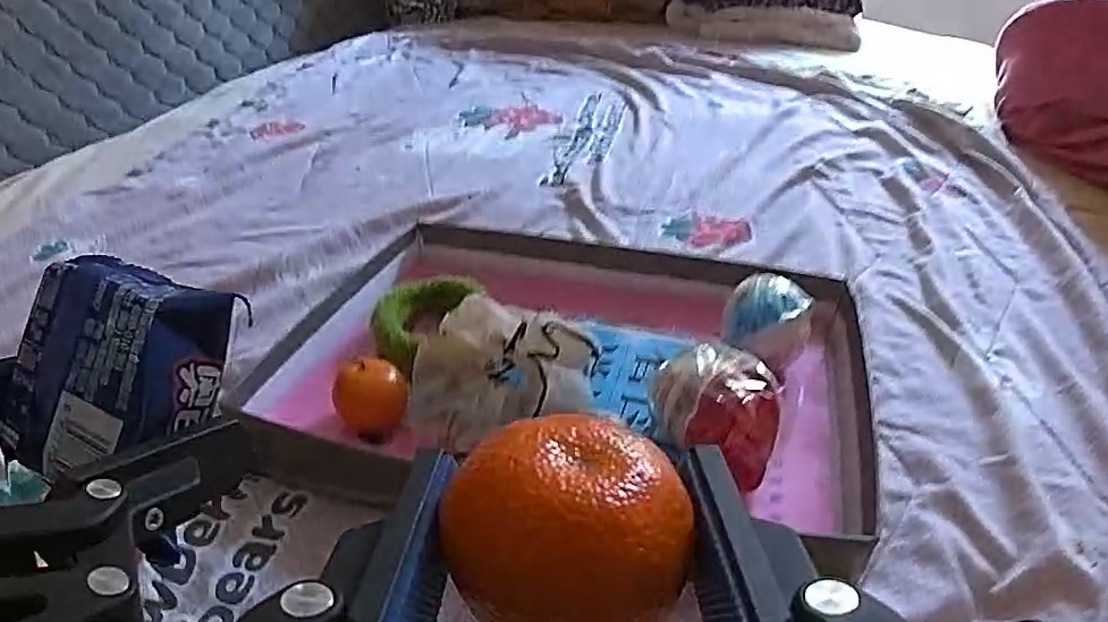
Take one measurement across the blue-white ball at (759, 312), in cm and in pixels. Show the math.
Actual span ≈ 4.6 cm
Endpoints: (730, 297), (806, 337)
Span in the image = √((806 − 730)² + (337 − 297)²) = 86 px
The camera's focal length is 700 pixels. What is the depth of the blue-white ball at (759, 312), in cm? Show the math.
Depth = focal length × actual span / span in the image = 700 × 4.6 / 86 = 37.4 cm
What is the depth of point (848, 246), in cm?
52.4
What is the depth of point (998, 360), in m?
0.39
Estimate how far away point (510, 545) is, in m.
0.09
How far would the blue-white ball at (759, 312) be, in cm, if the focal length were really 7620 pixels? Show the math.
Depth = focal length × actual span / span in the image = 7620 × 4.6 / 86 = 407.6 cm
